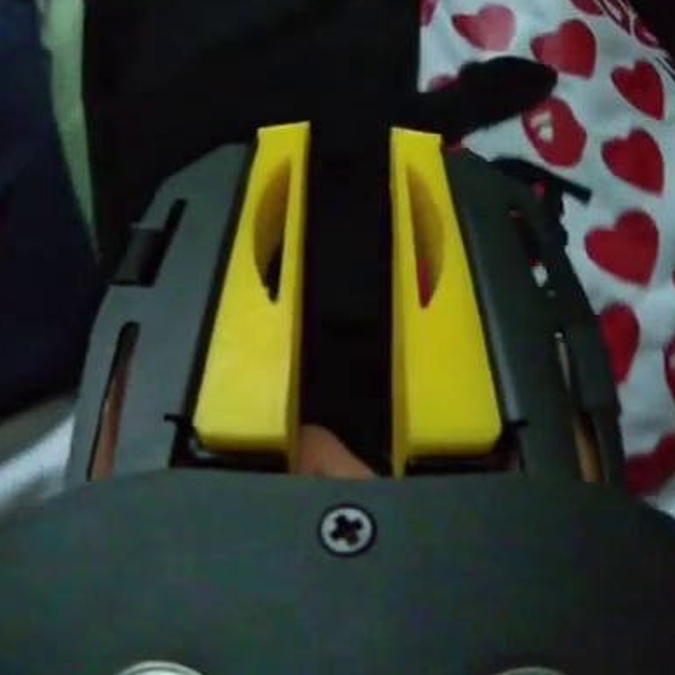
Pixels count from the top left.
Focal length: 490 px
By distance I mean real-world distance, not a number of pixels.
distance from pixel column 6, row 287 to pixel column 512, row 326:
21.3 cm
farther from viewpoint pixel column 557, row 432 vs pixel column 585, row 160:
Pixel column 585, row 160
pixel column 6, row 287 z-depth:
19.6 cm
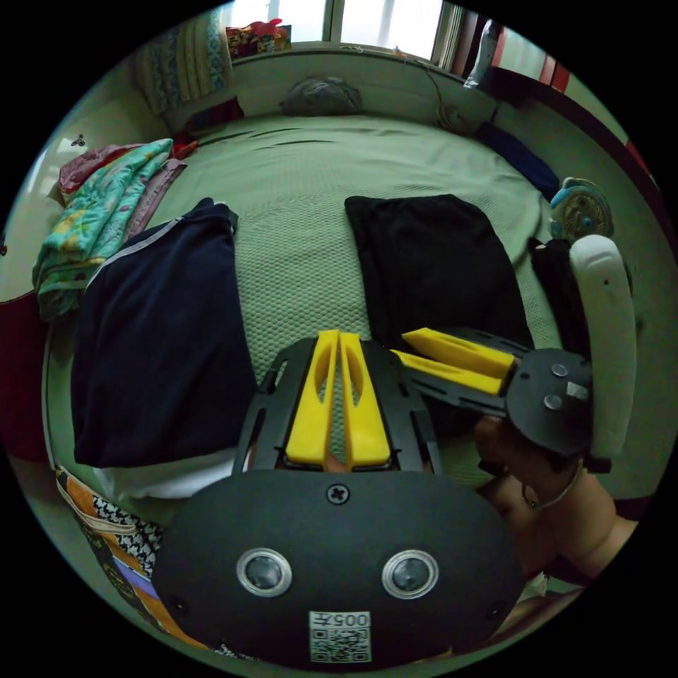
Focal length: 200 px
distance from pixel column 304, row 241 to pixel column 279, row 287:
8.2 cm
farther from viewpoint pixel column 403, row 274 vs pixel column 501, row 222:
Pixel column 501, row 222
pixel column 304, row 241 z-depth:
25.4 cm
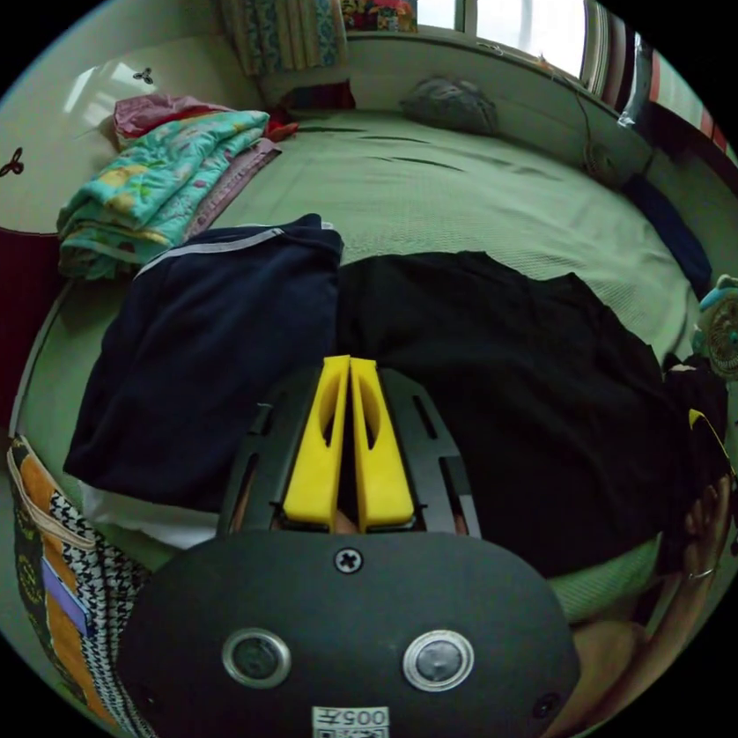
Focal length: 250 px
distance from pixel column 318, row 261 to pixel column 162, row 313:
15.8 cm
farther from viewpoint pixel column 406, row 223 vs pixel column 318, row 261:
Pixel column 406, row 223
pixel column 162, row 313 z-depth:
17.3 cm
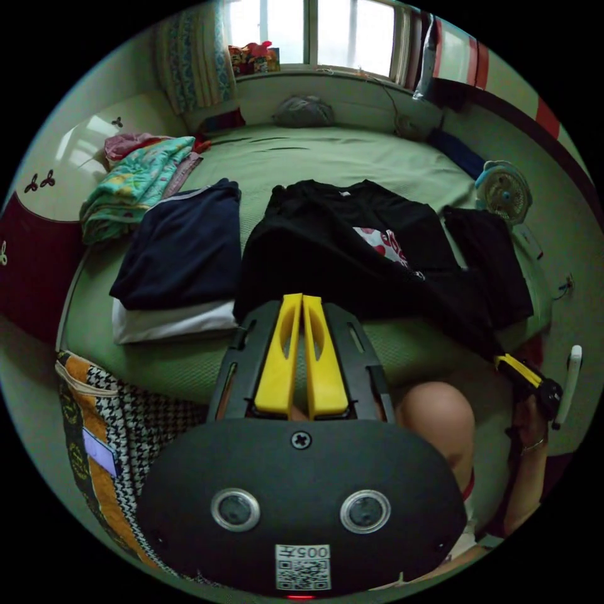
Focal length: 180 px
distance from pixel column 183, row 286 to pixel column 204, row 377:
15.8 cm
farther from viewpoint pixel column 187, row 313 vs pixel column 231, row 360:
Pixel column 187, row 313
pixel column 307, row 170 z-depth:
47.6 cm
